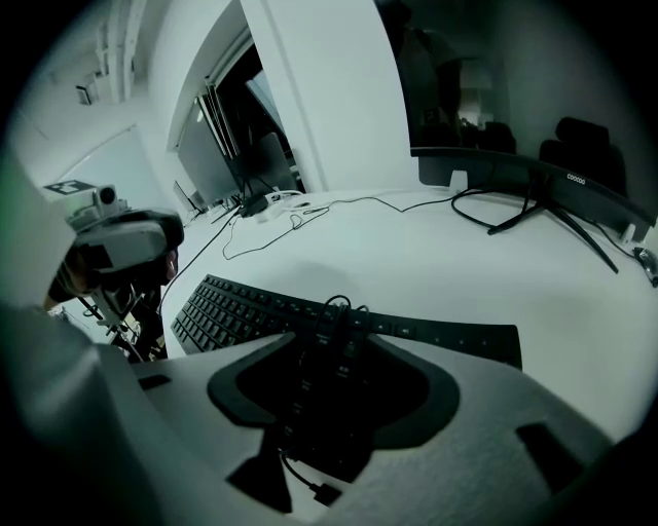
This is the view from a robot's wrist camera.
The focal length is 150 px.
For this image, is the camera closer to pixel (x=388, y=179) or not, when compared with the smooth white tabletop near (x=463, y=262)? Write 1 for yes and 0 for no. 0
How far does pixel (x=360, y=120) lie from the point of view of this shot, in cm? The camera is 37.4 cm from pixel (x=360, y=120).
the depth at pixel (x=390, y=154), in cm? It's roughly 40.5 cm from the lens.
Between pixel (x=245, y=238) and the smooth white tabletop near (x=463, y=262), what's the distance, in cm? Close to 49.2 cm.
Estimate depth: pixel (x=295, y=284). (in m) Approximately 0.224 m.
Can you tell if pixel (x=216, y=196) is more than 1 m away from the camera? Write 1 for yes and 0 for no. 0
